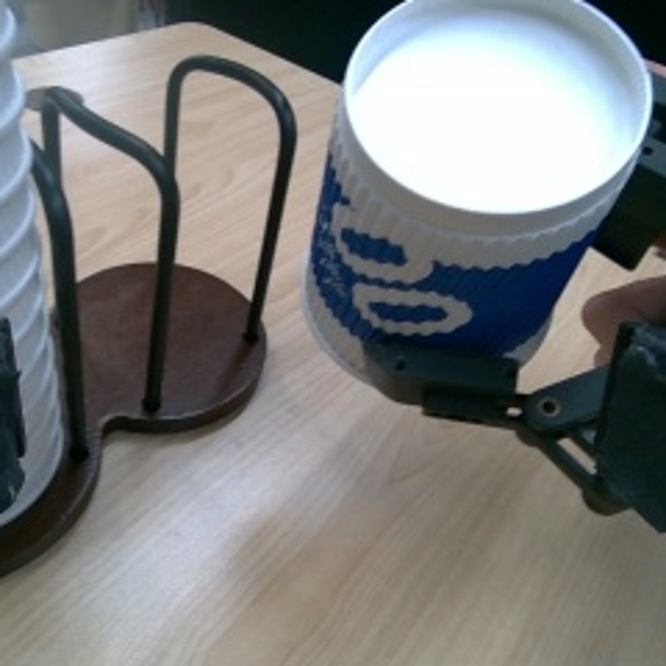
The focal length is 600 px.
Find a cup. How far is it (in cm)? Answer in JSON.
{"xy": [489, 126], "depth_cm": 12.0}
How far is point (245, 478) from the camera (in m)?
0.26
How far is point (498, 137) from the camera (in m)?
0.12
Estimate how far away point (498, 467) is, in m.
0.28
